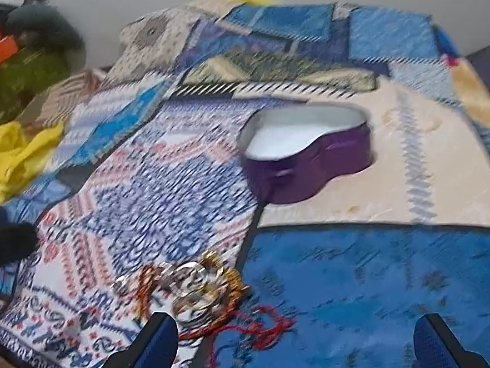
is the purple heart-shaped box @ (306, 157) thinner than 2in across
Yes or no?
No.
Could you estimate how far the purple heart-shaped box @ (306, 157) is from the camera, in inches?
Roughly 8.4in.
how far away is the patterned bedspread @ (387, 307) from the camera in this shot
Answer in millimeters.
Roughly 155mm.
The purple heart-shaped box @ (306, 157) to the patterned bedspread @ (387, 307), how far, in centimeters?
Roughly 10.8cm.
